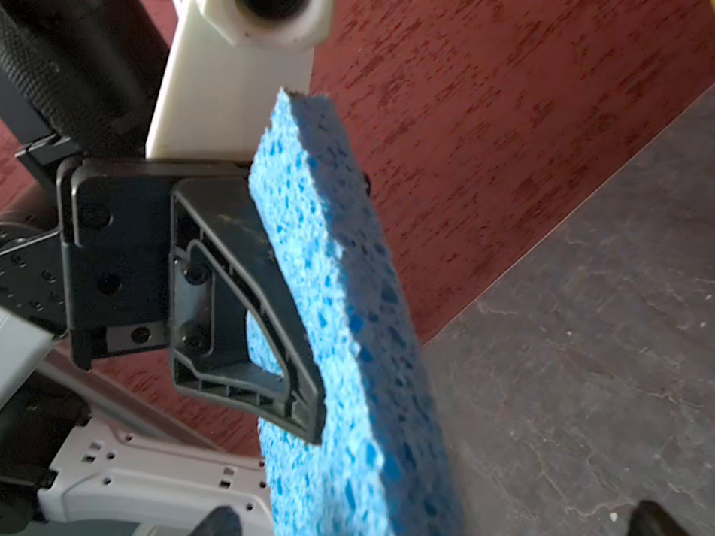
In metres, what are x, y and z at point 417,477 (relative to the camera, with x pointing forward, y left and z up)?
(0.083, -0.010, -0.032)

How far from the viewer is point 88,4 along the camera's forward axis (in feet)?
0.666

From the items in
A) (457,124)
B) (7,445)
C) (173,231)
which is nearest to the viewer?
(173,231)

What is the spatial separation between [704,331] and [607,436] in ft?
0.417

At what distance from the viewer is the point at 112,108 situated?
0.216 metres

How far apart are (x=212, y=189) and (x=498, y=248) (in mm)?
637

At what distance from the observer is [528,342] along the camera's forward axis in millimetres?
578

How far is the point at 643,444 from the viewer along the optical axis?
412 mm

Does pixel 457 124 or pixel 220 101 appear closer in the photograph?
pixel 220 101

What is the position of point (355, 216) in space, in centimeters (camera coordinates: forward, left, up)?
(11.3, 0.0, 1.1)

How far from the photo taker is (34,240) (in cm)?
25.0

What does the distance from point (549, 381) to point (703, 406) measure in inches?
6.10

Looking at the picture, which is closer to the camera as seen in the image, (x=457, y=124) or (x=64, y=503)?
(x=64, y=503)

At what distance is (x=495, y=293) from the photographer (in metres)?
0.672

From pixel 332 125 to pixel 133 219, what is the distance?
0.068 meters

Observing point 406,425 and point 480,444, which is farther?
point 480,444

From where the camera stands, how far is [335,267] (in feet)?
0.340

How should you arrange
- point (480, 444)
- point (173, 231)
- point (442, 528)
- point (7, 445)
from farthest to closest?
1. point (480, 444)
2. point (7, 445)
3. point (173, 231)
4. point (442, 528)

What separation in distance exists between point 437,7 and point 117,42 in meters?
0.473

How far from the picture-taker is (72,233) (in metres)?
0.161

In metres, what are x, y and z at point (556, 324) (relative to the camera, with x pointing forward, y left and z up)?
(0.562, -0.232, -0.061)

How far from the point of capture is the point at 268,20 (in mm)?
145

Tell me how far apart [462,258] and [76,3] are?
60.3 centimetres
